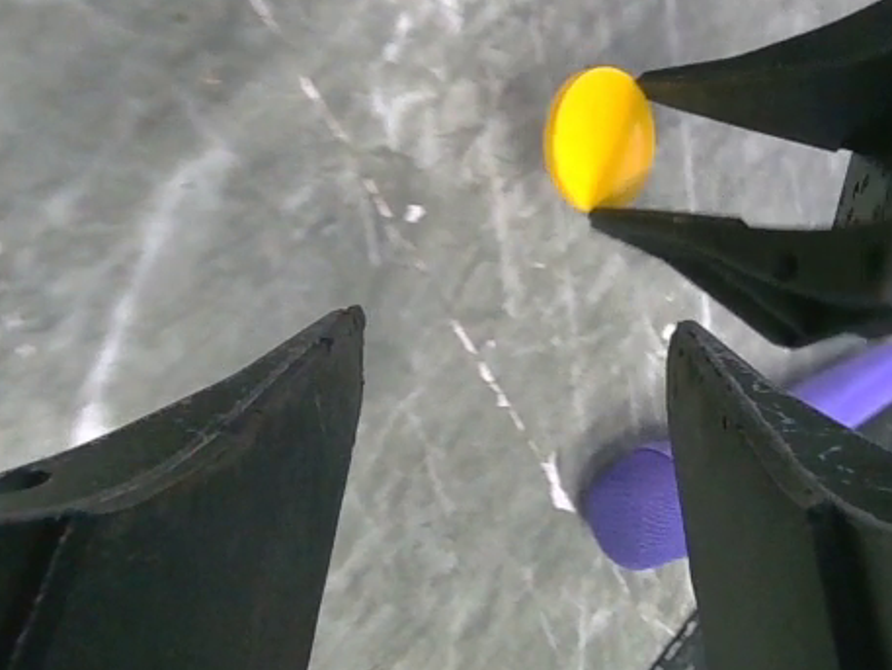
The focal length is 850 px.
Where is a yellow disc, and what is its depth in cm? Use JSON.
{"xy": [600, 129], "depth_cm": 28.1}
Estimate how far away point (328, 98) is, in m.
0.277
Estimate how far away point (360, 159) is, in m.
0.286
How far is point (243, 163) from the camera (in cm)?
26.2
